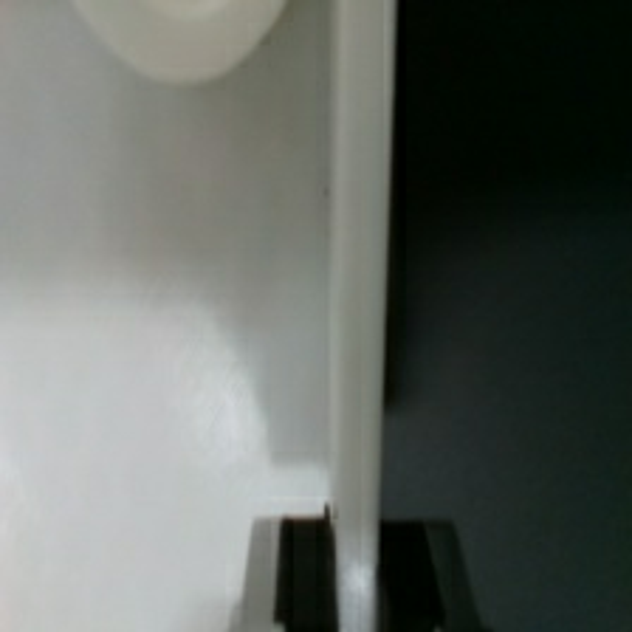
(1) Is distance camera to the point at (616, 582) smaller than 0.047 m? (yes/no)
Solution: No
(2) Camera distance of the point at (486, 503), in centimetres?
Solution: 10.6 cm
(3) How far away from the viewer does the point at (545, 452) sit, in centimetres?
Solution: 10.3 cm
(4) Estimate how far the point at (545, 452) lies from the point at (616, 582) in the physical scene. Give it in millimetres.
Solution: 32 mm
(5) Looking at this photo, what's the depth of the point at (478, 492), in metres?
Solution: 0.105 m
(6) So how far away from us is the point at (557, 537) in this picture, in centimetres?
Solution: 10.8 cm
